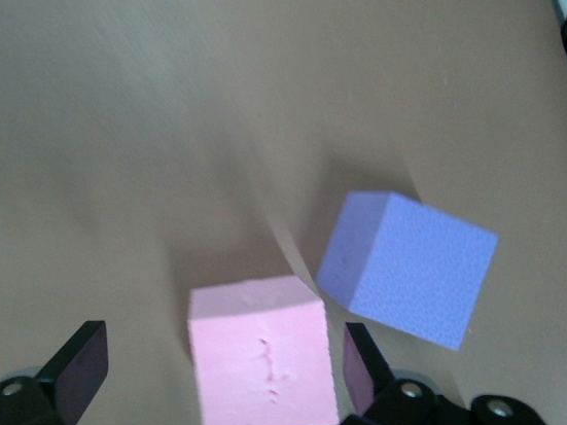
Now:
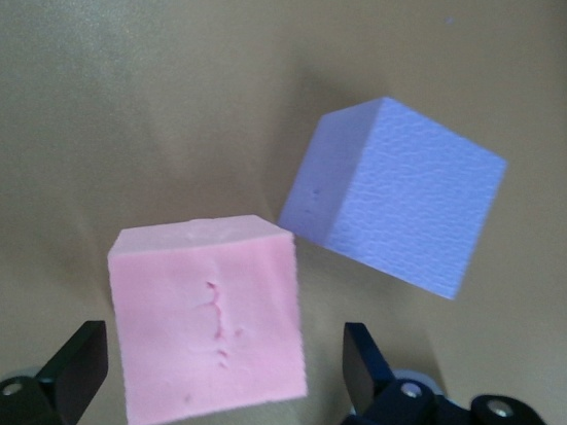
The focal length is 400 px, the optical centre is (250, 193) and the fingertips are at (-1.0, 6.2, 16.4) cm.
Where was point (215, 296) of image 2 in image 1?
[266, 350]
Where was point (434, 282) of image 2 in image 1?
[441, 336]
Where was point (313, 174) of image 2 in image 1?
[341, 245]
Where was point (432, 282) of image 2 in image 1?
[439, 336]
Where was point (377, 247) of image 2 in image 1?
[390, 309]
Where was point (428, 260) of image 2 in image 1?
[434, 319]
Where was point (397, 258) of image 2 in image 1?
[408, 318]
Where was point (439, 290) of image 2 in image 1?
[445, 342]
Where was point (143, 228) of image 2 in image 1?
[208, 289]
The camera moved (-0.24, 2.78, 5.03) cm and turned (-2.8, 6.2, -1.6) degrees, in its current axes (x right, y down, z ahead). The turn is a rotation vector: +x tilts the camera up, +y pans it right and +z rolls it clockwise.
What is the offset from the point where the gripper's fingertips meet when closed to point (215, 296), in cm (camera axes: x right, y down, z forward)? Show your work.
In image 1: (266, 350)
Lens distortion: small
Corrected for the turn = (266, 350) rotated by (2.8, -6.2, 1.6) degrees = (219, 328)
Shift in y = 328 − 296 = 32 px
Pixels from centre = 328 − 193 = 135 px
Depth = (focal length × move down − pixels from centre × move ahead) ÷ shift = (400 × 2.78 − 135 × 5.03) ÷ 32 = (1112 − 679.05) ÷ 32 = 432.95 ÷ 32 = 13.5 cm
Right of the camera = (x − centre x) × depth ÷ focal length = (215 − 250) × 13.5 ÷ 400 = -1.2 cm
Down from the camera = (y − centre y) × depth ÷ focal length = (296 − 193) × 13.5 ÷ 400 = 3.5 cm
Offset = (right, down, depth) − fingertips = (-1.2, 3.5, 13.5) − (-1.0, 6.2, 16.4) = (-0.2, -2.7, -2.9) cm
Between the fingers? no
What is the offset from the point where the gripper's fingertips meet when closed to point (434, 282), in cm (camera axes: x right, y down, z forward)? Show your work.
In image 1: (441, 336)
Lens distortion: small
Corrected for the turn = (441, 336) rotated by (2.8, -6.2, 1.6) degrees = (384, 313)
Shift in x = 384 − 434 = -50 px
Pixels from centre = 384 − 250 = 134 px
Depth = (focal length × move right − pixels from centre × move ahead) ÷ shift = (400 × (-0.24) − 134 × 5.03) ÷ (-50) = (-96 − 674.02) ÷ (-50) = -770.02 ÷ (-50) = 15.4 cm
Right of the camera = (x − centre x) × depth ÷ focal length = (434 − 250) × 15.4 ÷ 400 = 7.1 cm
Down from the camera = (y − centre y) × depth ÷ focal length = (282 − 193) × 15.4 ÷ 400 = 3.4 cm
Offset = (right, down, depth) − fingertips = (7.1, 3.4, 15.4) − (-1.0, 6.2, 16.4) = (8.1, -2.8, -1.0) cm
Between the fingers? no
